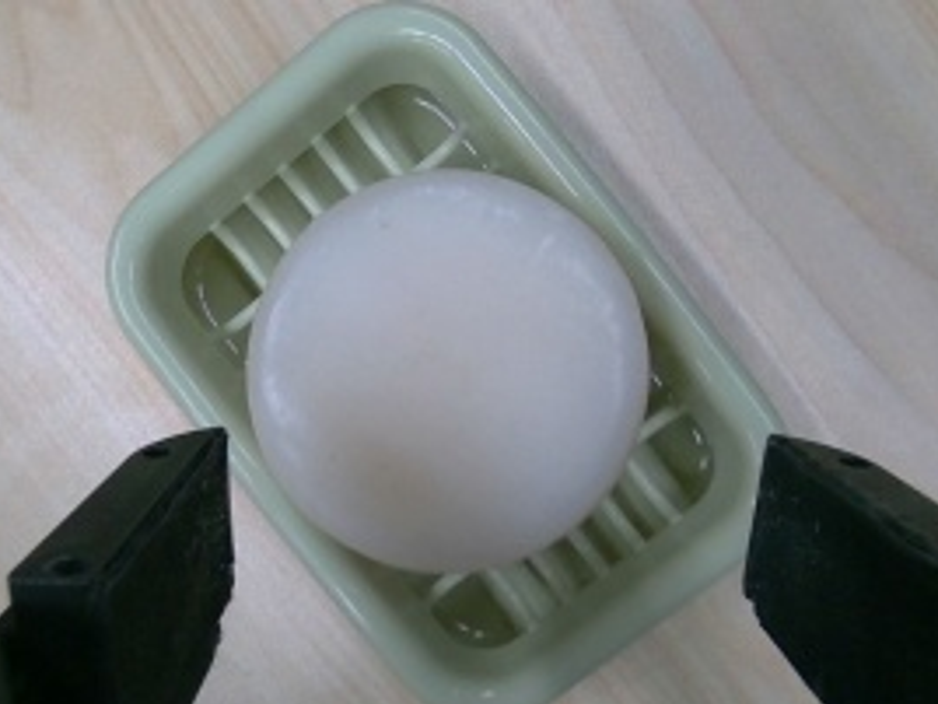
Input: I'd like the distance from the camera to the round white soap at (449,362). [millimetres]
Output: 113 millimetres
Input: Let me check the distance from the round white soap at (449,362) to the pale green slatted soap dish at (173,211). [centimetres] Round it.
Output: 6 centimetres
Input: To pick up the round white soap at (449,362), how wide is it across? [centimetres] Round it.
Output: 6 centimetres
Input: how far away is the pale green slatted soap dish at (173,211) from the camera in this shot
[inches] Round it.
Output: 5 inches
